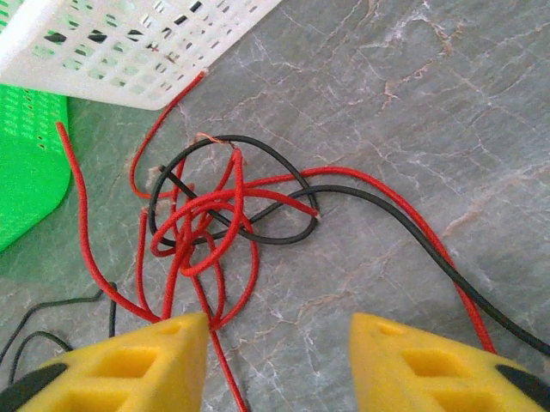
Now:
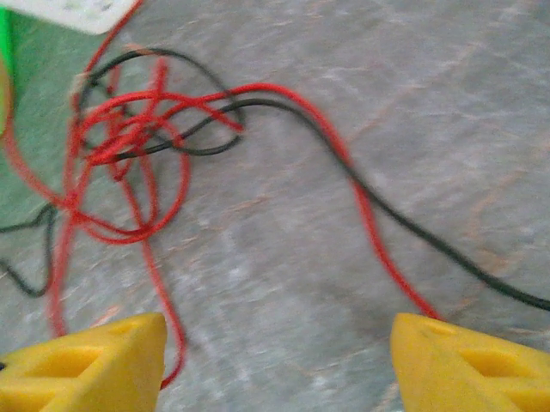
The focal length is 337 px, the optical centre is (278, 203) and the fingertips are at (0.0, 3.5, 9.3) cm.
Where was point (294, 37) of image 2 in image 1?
[369, 117]
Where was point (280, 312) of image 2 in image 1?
out of view
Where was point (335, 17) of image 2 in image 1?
[416, 98]
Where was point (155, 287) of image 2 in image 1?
[227, 381]
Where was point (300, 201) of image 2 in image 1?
[392, 299]
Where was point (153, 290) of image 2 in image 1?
[224, 385]
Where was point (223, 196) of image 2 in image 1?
[299, 287]
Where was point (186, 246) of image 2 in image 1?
[260, 339]
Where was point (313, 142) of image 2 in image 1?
[401, 234]
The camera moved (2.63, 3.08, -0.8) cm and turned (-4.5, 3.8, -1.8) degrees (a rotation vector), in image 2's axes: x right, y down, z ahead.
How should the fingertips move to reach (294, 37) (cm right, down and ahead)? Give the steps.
Same point in image 1: (369, 117)
Lens distortion: small
Corrected for the turn = (369, 117) rotated by (4.5, -3.8, 1.8) degrees = (350, 92)
Disparity in x = 350 - 294 = 56 px
Pixels from centre = 350 - 278 = 72 px
Depth = (focal length * move right - pixels from centre * move ahead) / disparity = (337 * 2.63 - 72 * (-0.8)) / 56 = (886.31 - (-57.6)) / 56 = 943.91 / 56 = 16.9 cm
Right of the camera = (x - centre x) * depth / focal length = (294 - 278) * 16.9 / 337 = 0.8 cm
Down from the camera = (y - centre y) * depth / focal length = (37 - 203) * 16.9 / 337 = -8.3 cm
From the fingertips = (right, down, depth) - fingertips = (0.8, -8.3, 16.9) - (0.0, 3.5, 9.3) = (0.8, -11.8, 7.6) cm
Between the fingers? no
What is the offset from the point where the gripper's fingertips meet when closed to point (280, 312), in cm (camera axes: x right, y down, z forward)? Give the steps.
Same point in image 1: out of view, so can't triangulate
Estimated depth: about 14.6 cm
Right of the camera = (x - centre x) * depth / focal length = (280 - 278) * 14.6 / 337 = 0.1 cm
Down from the camera = (y - centre y) * depth / focal length = (312 - 203) * 14.6 / 337 = 4.7 cm
From the fingertips = (right, down, depth) - fingertips = (0.1, 4.7, 14.6) - (0.0, 3.5, 9.3) = (0.1, 1.2, 5.3) cm
Between the fingers? no
